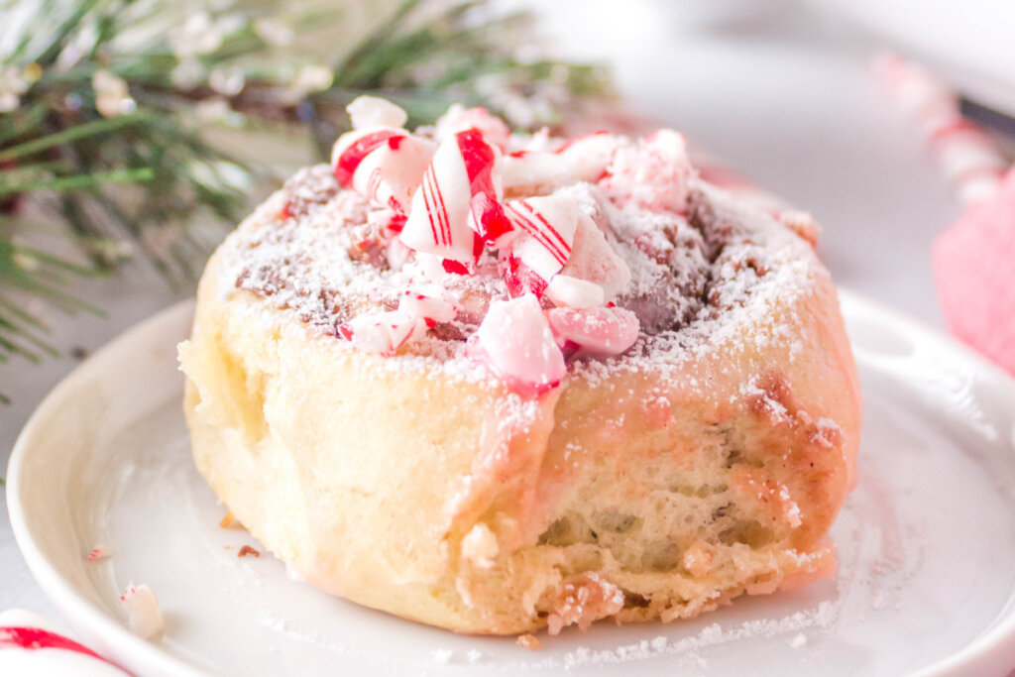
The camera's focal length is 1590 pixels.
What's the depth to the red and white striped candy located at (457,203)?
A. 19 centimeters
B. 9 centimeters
A.

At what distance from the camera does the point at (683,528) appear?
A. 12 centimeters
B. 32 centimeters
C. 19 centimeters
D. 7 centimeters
C.

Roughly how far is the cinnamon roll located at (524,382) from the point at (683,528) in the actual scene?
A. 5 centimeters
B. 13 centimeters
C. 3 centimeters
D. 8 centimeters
C.

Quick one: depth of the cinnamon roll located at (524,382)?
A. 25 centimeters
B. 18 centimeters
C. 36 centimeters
B.

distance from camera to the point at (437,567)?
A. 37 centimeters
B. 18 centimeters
B.

